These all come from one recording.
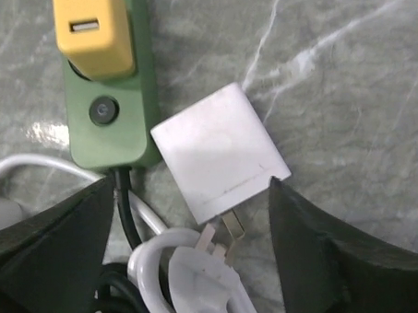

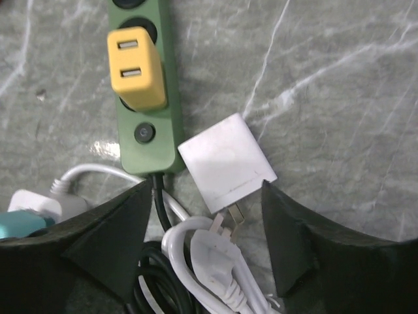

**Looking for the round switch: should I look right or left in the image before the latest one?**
Left

